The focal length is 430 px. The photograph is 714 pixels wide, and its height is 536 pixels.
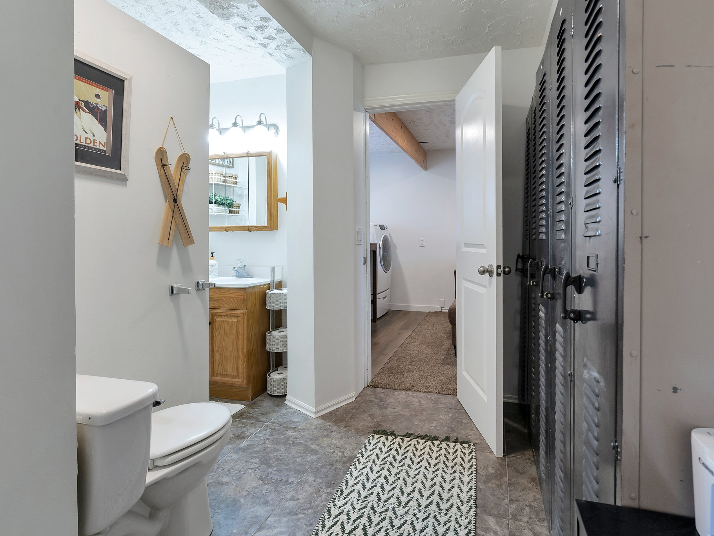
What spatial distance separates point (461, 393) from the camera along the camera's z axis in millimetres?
2764

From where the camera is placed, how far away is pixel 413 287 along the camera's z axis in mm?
6521

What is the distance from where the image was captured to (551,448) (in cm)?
148

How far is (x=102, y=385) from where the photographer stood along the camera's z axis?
1.11 meters

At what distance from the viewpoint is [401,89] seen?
9.76 ft

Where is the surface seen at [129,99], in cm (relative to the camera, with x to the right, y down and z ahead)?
(-87, -64, 162)

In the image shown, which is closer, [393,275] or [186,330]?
[186,330]

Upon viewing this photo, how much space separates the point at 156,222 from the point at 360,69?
1888 millimetres

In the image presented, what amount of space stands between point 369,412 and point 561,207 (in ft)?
5.98

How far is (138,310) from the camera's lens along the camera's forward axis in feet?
5.50

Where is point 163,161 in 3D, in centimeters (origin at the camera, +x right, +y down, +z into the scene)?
(-80, -44, 177)

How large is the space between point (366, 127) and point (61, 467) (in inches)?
109

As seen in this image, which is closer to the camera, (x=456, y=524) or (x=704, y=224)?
(x=704, y=224)

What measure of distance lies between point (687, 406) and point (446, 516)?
49.0 inches

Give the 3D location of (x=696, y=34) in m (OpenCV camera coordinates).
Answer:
(0.51, -0.35, 0.67)

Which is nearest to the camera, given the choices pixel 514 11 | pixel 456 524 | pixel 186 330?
pixel 456 524

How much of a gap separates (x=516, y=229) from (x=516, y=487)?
1540 millimetres

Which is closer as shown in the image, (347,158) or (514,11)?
(514,11)

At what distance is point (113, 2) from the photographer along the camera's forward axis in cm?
211

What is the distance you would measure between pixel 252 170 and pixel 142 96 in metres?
1.60

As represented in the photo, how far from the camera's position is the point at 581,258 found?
1.01 m

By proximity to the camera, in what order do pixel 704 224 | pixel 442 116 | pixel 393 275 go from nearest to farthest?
pixel 704 224, pixel 442 116, pixel 393 275

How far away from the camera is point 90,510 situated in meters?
0.91
